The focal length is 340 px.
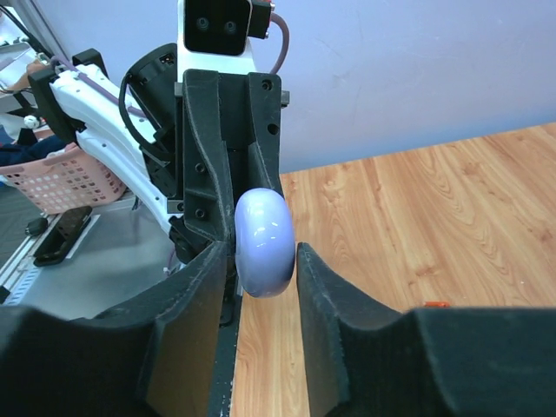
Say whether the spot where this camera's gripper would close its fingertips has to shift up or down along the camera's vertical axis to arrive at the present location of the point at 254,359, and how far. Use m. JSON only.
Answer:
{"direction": "down", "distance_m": 0.189}

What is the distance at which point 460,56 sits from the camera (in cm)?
63.8

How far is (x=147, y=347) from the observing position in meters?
0.057

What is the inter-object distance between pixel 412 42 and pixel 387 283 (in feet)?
1.471

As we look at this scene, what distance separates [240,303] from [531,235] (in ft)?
1.484

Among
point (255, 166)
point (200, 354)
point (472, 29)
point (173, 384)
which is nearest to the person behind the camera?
point (173, 384)

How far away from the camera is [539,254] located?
47.2 centimetres

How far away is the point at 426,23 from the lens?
0.603 metres

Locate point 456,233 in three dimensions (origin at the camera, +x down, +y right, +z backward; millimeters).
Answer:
(43, 289, -536)

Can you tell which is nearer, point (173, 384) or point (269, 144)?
point (173, 384)

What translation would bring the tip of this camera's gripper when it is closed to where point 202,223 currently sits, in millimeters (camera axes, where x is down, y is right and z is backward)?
(-9, -39, -64)

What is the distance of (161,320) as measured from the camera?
67 millimetres

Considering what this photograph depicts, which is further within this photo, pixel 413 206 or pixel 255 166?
pixel 413 206

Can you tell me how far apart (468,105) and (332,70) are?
29.8 cm

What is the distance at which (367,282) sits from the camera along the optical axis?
1.664 feet

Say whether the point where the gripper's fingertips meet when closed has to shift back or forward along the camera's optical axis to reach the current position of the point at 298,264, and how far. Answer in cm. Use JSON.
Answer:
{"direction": "back", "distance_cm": 1.9}

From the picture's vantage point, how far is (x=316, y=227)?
623 millimetres

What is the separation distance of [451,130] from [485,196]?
21.6cm

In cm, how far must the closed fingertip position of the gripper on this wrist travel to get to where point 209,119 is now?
9.3

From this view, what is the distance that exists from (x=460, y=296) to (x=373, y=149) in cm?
40.5

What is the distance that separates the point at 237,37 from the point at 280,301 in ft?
1.291

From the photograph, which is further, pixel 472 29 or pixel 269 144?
pixel 472 29

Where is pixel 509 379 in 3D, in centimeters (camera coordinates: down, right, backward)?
(1.6, 2.1, -3.0)

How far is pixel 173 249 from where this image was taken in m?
0.659

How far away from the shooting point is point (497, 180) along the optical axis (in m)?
0.600

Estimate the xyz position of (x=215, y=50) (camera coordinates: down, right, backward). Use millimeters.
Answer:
(-106, -41, -230)

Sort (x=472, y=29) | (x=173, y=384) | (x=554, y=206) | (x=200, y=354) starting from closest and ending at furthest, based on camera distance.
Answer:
(x=173, y=384), (x=200, y=354), (x=554, y=206), (x=472, y=29)
